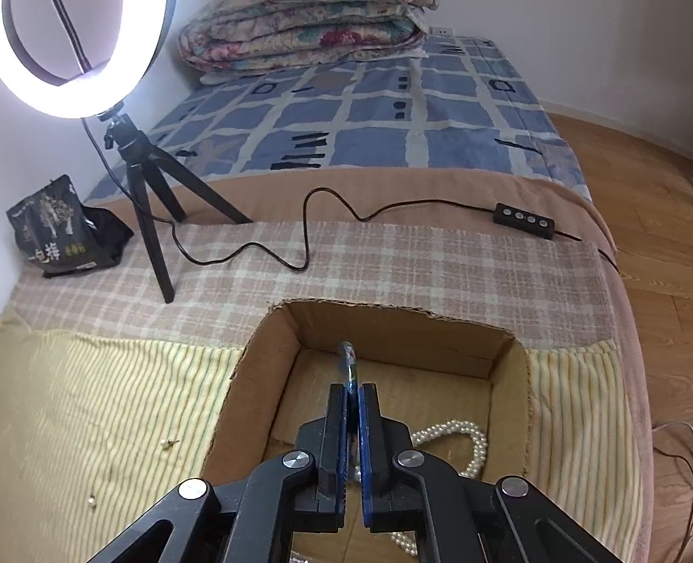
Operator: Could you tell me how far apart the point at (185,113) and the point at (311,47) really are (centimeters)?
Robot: 39.7
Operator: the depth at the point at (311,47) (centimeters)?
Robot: 77.5
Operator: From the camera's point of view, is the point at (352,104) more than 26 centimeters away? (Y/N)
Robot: Y
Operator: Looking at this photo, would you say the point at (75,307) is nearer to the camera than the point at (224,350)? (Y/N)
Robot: N
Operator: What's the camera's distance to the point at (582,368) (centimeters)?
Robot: 21.1
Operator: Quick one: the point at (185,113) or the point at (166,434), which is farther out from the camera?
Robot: point at (185,113)
